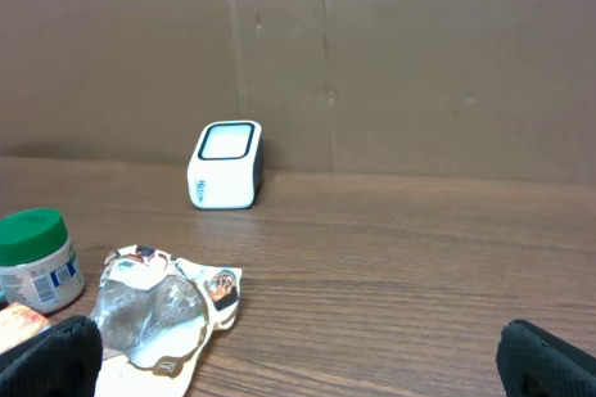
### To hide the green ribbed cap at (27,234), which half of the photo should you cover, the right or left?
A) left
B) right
A

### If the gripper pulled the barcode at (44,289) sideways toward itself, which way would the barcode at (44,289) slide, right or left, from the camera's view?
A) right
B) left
A

